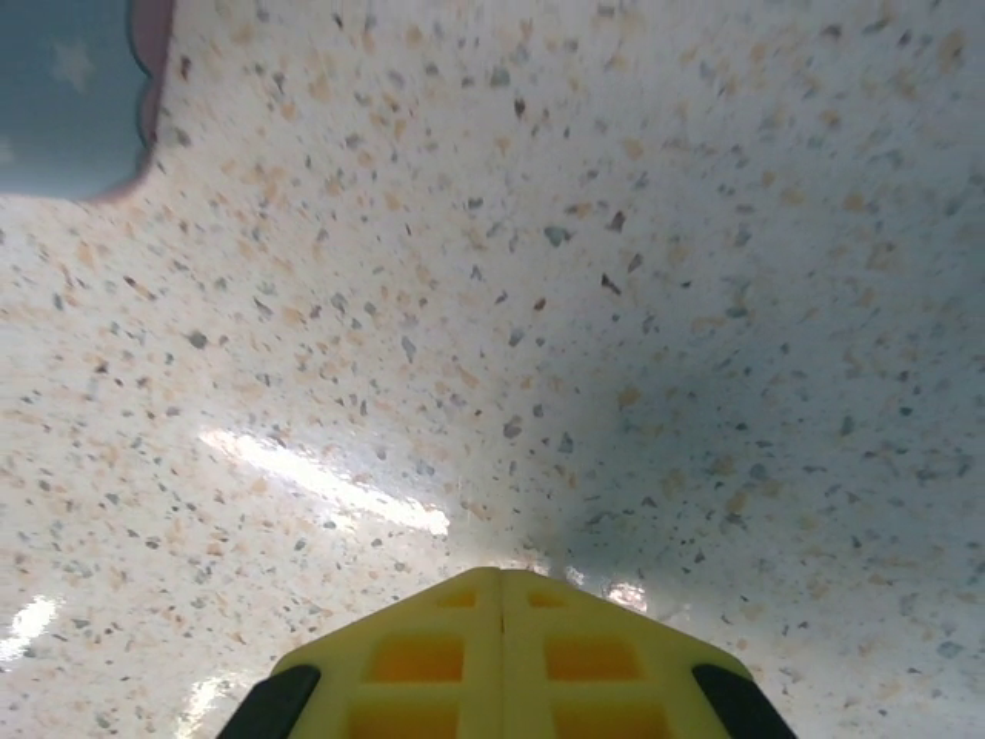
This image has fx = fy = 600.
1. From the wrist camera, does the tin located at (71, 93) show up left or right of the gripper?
left
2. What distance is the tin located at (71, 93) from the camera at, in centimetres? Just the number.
8.9
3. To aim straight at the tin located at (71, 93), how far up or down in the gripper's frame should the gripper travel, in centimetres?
up 7.1
